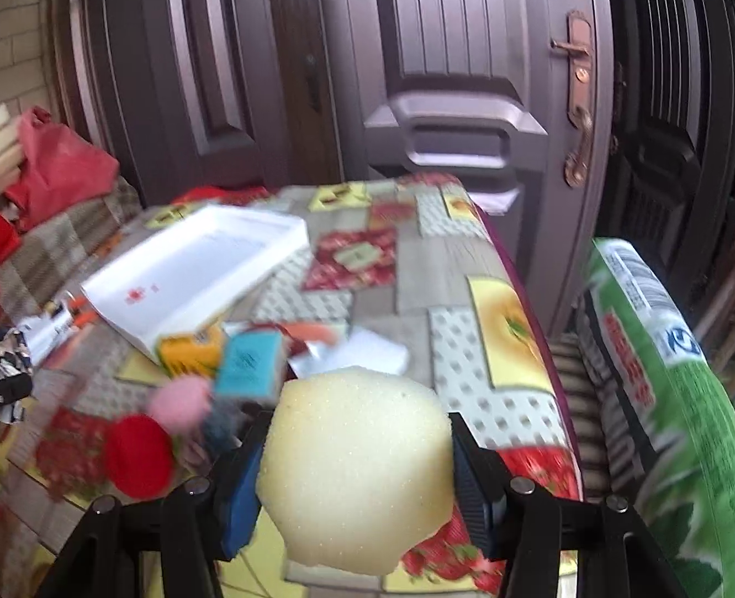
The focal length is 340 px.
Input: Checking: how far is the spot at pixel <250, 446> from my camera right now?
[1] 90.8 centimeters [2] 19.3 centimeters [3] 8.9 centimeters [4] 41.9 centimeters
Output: [3] 8.9 centimeters
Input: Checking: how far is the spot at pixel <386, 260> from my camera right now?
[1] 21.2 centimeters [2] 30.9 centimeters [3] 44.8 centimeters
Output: [3] 44.8 centimeters
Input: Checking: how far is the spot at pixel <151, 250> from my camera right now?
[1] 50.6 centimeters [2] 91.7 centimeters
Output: [1] 50.6 centimeters
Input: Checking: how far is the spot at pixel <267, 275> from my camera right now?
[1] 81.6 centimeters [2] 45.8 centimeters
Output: [2] 45.8 centimeters
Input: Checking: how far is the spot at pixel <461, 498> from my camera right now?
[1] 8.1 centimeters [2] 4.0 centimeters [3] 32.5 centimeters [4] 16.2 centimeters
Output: [1] 8.1 centimeters
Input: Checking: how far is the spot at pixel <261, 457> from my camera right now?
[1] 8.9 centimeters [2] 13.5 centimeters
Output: [1] 8.9 centimeters
